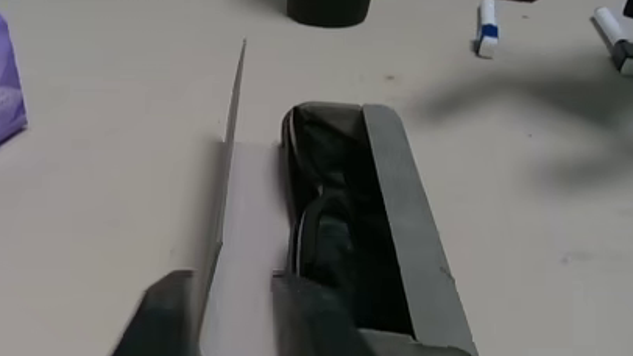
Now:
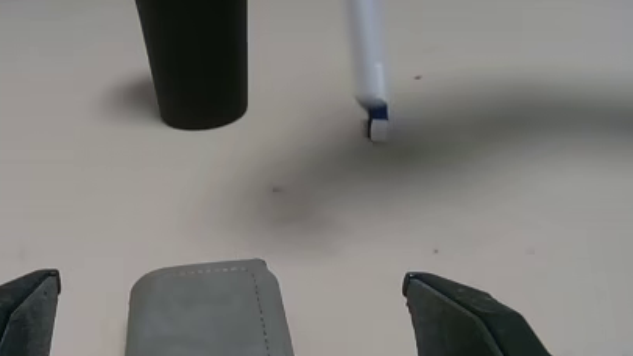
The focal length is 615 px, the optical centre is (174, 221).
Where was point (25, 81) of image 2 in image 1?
out of view
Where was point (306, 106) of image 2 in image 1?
[421, 25]
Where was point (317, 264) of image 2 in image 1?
[427, 131]
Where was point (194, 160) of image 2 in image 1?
[318, 48]
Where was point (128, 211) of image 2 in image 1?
[262, 74]
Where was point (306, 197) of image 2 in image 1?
[419, 87]
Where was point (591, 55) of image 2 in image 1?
out of view
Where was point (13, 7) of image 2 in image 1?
out of view
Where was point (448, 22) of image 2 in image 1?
out of view
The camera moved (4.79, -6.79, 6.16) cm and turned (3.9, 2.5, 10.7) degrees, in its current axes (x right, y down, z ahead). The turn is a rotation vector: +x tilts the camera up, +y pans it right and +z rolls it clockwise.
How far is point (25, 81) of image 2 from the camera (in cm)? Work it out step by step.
Same point in image 1: out of view, so can't triangulate
Depth by eye ≈ 53.3 cm
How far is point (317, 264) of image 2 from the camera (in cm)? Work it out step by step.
Same point in image 1: (427, 131)
Lens distortion: small
Without the rotation = (427, 131) rotated by (-3.9, -2.5, -10.7) degrees = (377, 133)
Parallax in y = 133 − 264 = -131 px
Pixels from centre = 133 − 221 = -88 px
Depth = (focal length × move down − pixels from centre × move ahead) / parallax = (615 × (-6.79) − (-88) × 6.16) / (-131) = (-4175.85 − (-542.08)) / (-131) = -3633.77 / (-131) = 27.7 cm
